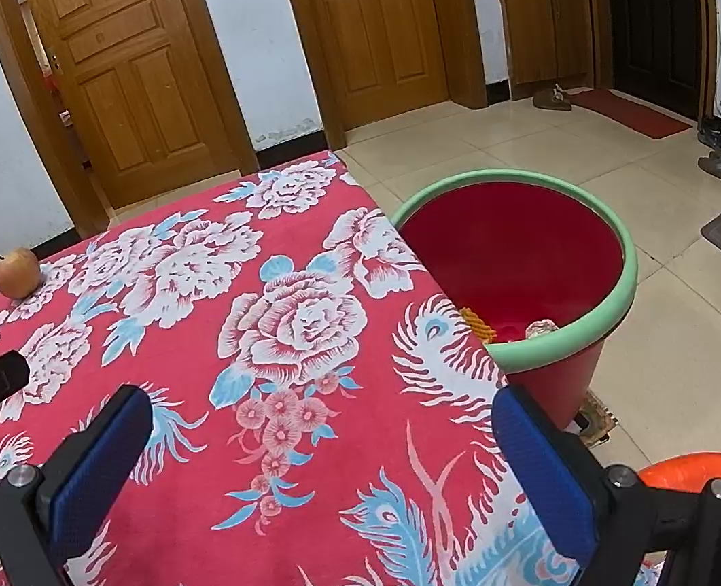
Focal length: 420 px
Estimate the camera's range to the red bucket near 563,340. I need it in millimeters. Tell me briefly.
Estimated at 259 millimetres.

What depth would a depth sensor at the camera report for the surface at 596,185 in millimeters? Tell me briefly.
It's 1358 millimetres away.

distance camera the surface at 298,289
I need it in millimeters. Tell me briefly.
Approximately 330 millimetres.

What is the true 3D distance from the red bucket near 563,340 to the surface at 289,383 in millimeters? Tell me briefly.
185 millimetres or so.

Along the viewing direction, how far away is the surface at 675,335 in millimeters? Tell me briefly.
The depth is 808 millimetres.

